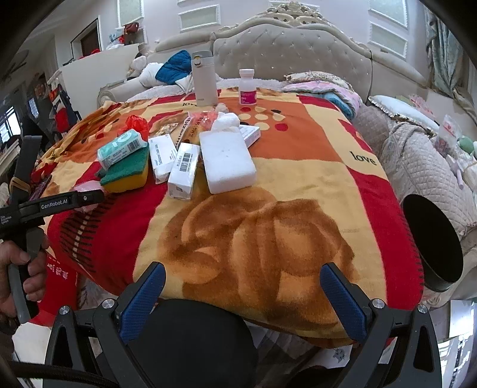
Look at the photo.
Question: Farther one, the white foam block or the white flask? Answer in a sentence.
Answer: My answer is the white flask.

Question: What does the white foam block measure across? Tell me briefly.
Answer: Around 5.5 cm, I'd say.

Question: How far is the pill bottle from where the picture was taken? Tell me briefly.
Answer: Approximately 41.0 cm.

